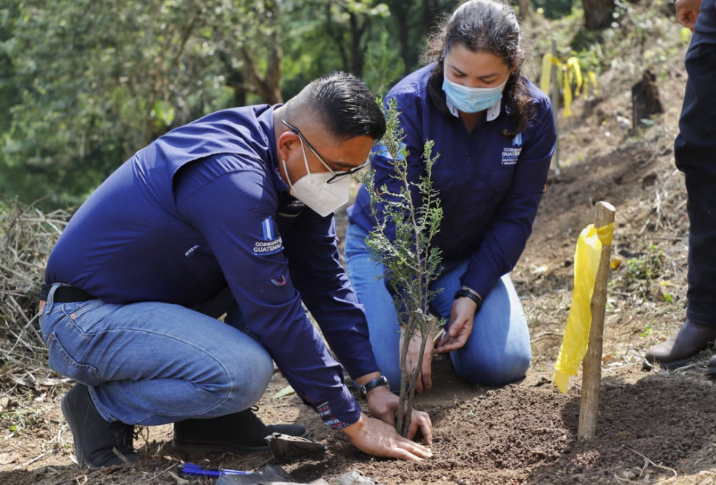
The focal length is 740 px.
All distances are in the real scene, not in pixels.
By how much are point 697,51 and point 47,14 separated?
834 cm

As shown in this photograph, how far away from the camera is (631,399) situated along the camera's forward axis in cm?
273

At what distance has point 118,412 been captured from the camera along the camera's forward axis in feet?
8.44

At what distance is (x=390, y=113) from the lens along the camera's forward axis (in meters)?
2.50

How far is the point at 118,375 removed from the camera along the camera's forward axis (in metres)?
2.50

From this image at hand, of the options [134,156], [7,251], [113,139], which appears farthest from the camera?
[113,139]

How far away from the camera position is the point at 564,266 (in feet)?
16.6

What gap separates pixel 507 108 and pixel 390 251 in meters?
0.97

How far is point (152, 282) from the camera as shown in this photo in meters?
2.53

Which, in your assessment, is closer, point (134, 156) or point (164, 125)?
point (134, 156)

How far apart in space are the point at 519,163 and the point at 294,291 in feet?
4.56

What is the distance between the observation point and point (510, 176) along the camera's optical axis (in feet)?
10.8

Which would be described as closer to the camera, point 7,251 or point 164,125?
point 7,251

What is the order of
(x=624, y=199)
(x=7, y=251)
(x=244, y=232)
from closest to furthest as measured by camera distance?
1. (x=244, y=232)
2. (x=7, y=251)
3. (x=624, y=199)

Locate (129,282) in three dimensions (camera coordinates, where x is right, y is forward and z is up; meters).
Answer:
(-0.77, 2.50, -0.14)

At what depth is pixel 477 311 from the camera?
11.3ft

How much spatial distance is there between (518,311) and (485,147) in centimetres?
80

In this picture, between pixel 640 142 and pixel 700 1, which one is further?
pixel 640 142

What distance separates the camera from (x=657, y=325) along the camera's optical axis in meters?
3.67

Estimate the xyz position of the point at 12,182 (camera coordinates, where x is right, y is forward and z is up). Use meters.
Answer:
(-7.77, 16.59, 1.36)

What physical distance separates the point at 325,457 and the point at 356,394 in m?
0.82

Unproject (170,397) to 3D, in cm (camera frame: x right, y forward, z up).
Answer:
(-62, 246, -51)

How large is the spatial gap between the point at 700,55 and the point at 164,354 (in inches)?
88.2
